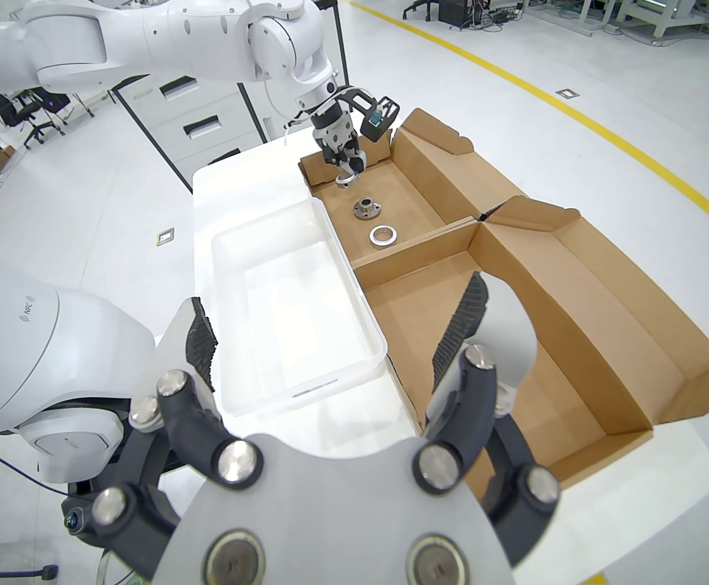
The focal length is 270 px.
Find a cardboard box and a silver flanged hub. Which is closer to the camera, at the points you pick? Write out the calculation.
Cardboard box: pixel (621, 364), depth ≈ 26.8 cm
Silver flanged hub: pixel (368, 208), depth ≈ 52.7 cm
Comparison: 26.8 < 52.7
Closer to the camera: cardboard box
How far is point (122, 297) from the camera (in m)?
1.464
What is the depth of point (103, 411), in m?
0.407
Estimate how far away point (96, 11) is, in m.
0.292
